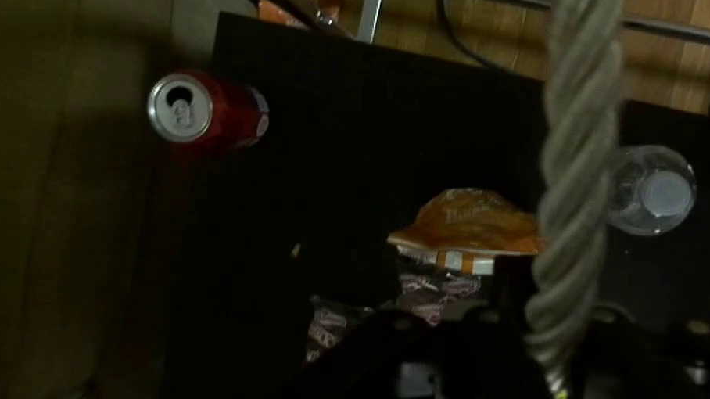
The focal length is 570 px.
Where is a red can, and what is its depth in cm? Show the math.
Location: (207, 113)
Endpoints: (199, 147), (215, 79)
Apparent size = √((215 − 199)² + (147 − 79)²) = 70 px
Physical size ≈ 5.7 cm
Depth = focal length × physical size / apparent size = 570 × 5.7 / 70 = 46.4 cm
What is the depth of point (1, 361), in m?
0.620
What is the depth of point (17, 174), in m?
0.588
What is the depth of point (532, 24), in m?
0.954
